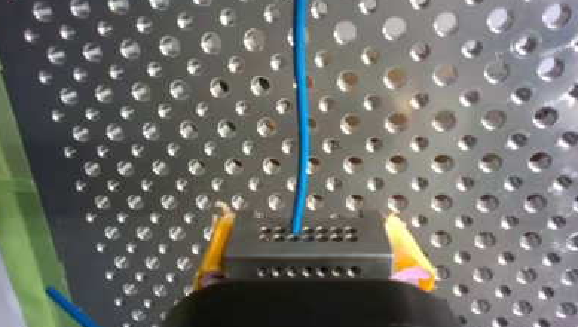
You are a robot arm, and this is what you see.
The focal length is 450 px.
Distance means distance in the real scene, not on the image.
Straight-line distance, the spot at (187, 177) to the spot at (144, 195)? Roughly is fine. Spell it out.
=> Twenty-nine millimetres
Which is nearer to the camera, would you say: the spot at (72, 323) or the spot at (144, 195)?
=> The spot at (144, 195)
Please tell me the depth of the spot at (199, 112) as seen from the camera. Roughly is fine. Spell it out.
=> Two hundred eighteen millimetres
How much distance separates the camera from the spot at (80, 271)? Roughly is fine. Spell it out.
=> Two hundred seventy-seven millimetres
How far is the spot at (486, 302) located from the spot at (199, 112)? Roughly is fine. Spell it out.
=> One hundred seventy-five millimetres
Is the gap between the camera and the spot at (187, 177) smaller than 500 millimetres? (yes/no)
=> Yes
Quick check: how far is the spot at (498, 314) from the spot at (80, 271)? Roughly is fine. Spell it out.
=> Two hundred forty-one millimetres
